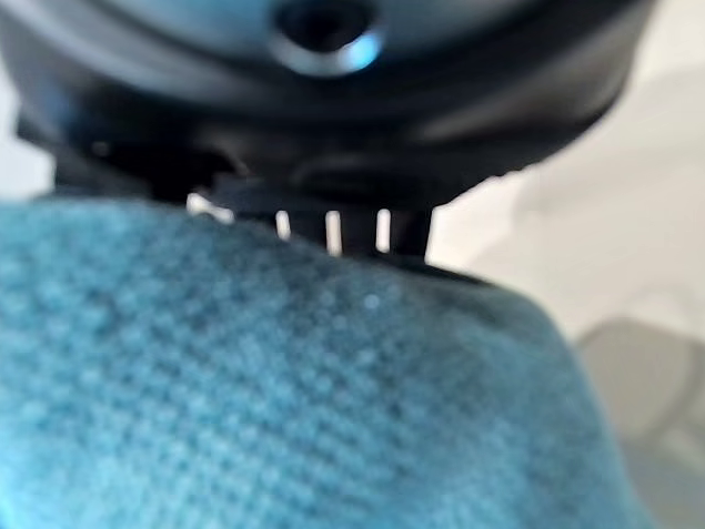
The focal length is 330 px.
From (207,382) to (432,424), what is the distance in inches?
1.64

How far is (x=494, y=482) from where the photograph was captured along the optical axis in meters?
0.064

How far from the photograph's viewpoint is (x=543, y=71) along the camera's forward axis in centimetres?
4.9

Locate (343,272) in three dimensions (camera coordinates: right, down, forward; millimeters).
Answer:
(-2, 2, 65)

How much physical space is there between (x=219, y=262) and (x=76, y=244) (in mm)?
20

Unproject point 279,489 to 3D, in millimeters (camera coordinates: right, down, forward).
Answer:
(-11, 34, 50)

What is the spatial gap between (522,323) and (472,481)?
0.127ft

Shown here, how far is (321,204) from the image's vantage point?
0.070 metres

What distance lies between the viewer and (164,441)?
4.6cm

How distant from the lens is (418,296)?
0.071m

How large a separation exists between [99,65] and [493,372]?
85mm

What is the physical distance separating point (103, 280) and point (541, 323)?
95 mm

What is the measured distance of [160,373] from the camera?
0.048 metres

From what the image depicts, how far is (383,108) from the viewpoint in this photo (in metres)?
0.051

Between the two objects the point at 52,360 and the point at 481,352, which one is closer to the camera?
the point at 52,360

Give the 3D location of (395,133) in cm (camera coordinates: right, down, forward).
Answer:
(0.7, -2.1, 5.5)

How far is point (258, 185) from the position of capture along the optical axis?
0.063 metres

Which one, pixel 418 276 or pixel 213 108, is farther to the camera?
pixel 418 276

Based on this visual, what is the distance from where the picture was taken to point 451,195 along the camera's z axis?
7.2 cm

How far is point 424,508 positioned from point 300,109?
0.071 meters

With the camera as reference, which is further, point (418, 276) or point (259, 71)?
point (418, 276)
